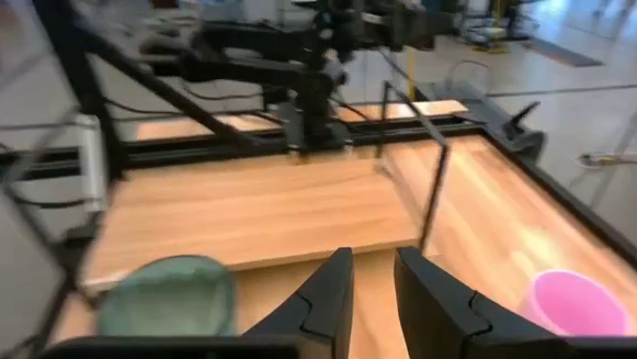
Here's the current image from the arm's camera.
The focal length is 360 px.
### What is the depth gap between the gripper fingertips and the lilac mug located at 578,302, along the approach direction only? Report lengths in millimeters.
The lilac mug located at 578,302: 198 millimeters.

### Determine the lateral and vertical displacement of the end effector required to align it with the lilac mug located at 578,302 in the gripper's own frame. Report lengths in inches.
Shift 9 inches right and 6 inches down.

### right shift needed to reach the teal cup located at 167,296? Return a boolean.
false

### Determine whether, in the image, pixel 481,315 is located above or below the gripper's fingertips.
In the image, pixel 481,315 is below the gripper's fingertips.

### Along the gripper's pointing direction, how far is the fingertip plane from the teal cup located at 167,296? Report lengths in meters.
About 0.24 meters along the axis.

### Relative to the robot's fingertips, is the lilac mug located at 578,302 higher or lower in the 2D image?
In the 2D image, the lilac mug located at 578,302 appears lower than the robot's fingertips.

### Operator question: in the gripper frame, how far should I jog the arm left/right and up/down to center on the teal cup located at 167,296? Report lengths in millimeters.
Shift 210 millimeters left and 185 millimeters down.

